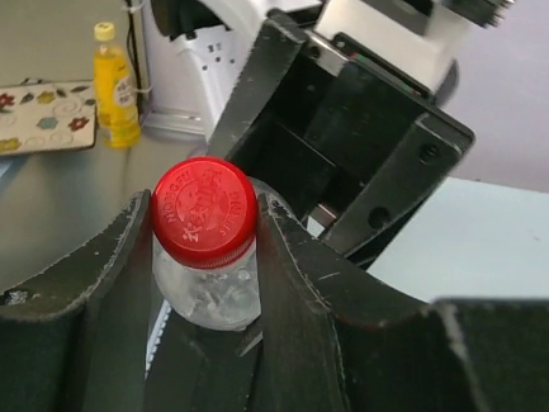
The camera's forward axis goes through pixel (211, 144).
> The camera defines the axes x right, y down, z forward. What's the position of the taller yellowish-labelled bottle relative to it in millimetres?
(-150, -74, 792)
